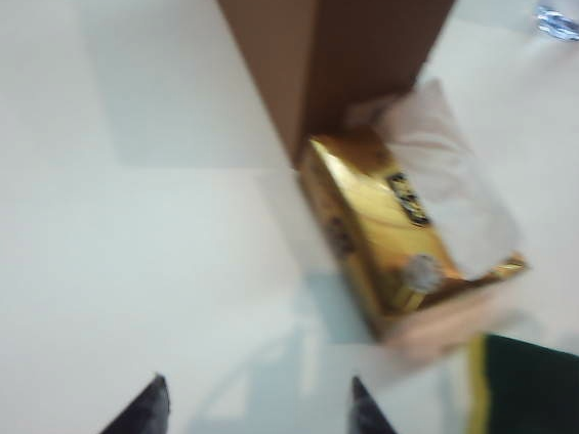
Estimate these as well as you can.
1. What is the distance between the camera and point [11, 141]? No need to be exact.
35cm
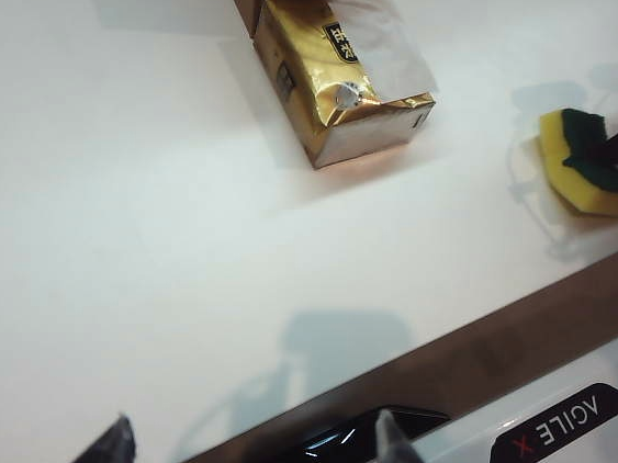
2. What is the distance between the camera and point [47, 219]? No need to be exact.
36cm
